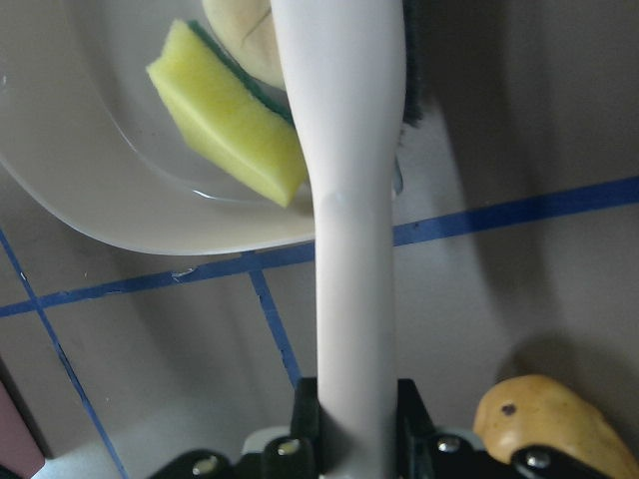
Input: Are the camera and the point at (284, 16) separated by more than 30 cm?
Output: No
